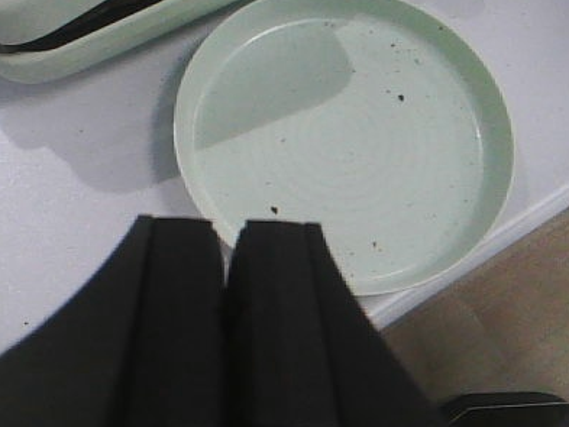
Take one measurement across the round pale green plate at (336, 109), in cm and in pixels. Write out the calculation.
Real span ≈ 18.5 cm
Edges: (185, 72), (505, 196)
Span in the image = sqrt((505 - 185)^2 + (196 - 72)^2) = 343 px
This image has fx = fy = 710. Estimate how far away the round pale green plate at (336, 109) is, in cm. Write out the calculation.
Depth = focal length * real span / span in the image = 710 * 18.5 / 343 = 38.3 cm
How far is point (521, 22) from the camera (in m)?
0.444
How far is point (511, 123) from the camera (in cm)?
39.1
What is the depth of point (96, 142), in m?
0.400
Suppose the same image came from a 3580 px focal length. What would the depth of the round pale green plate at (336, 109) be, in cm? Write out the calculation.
Depth = focal length * real span / span in the image = 3580 * 18.5 / 343 = 193.1 cm
